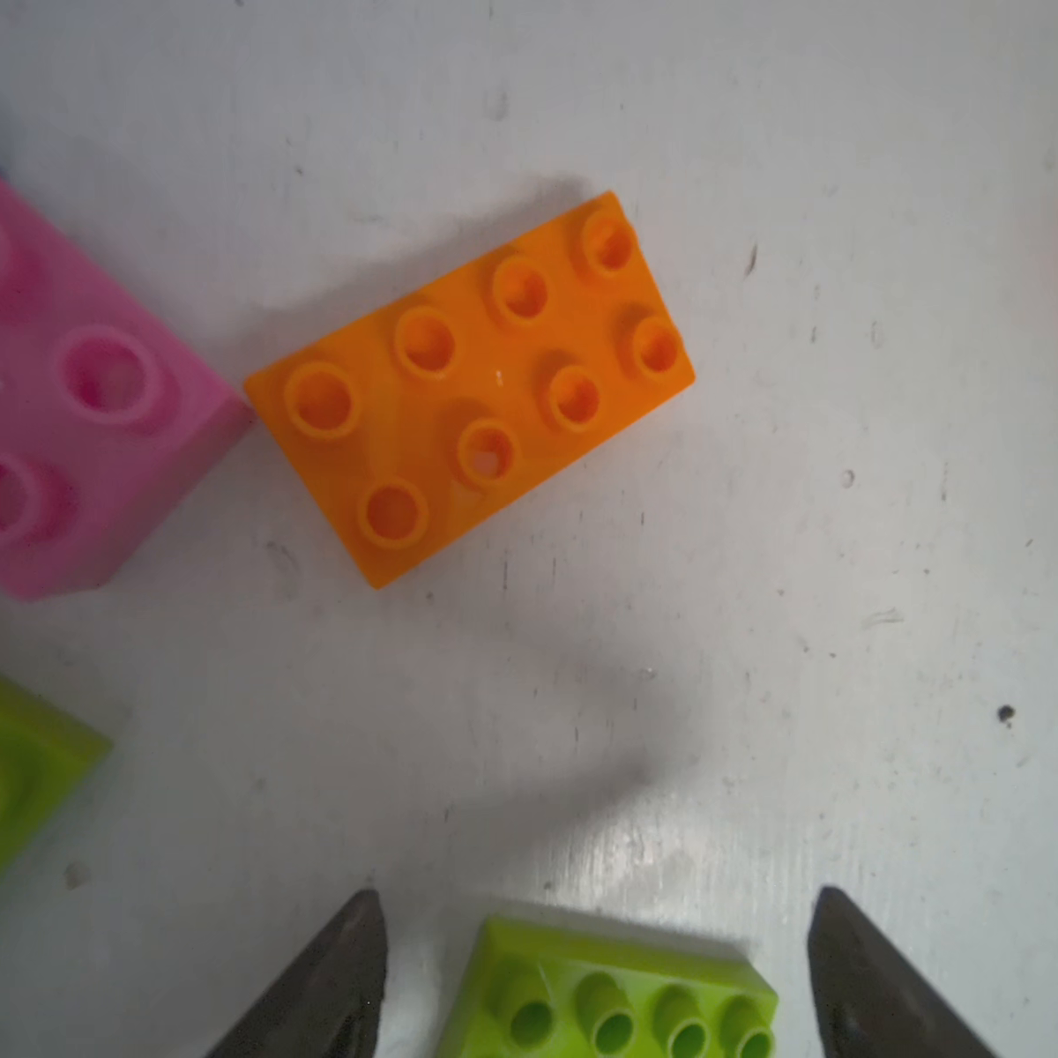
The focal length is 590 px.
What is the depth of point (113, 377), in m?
0.067
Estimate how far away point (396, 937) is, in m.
0.100
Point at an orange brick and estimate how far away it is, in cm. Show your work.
Location: (479, 383)
Edge pixels: (306, 485), (662, 302)
Span in the image = sqrt((662 - 306)**2 + (485 - 302)**2) = 400 px
Actual span ~ 6.1 cm
Depth = focal length * actual span / span in the image = 590 * 6.1 / 400 = 9.0 cm
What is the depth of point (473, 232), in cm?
9.5
